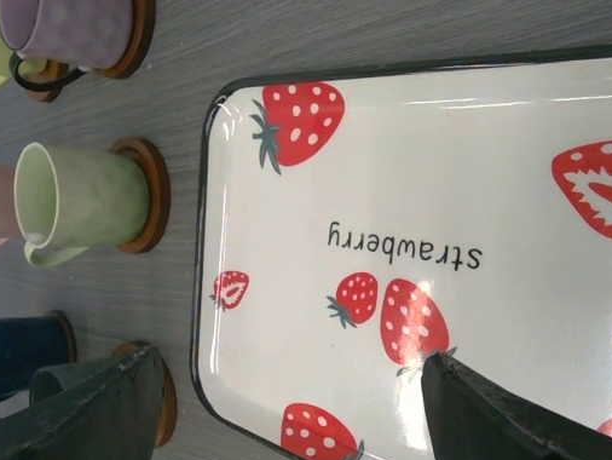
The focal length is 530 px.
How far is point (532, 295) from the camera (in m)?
0.27
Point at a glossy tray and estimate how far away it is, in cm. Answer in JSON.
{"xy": [520, 211], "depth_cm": 27.3}
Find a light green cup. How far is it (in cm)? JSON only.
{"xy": [79, 187], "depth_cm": 42.0}
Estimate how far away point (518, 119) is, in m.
0.27
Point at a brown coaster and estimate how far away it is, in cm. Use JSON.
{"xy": [136, 148], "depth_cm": 48.1}
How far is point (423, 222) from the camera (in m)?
0.31
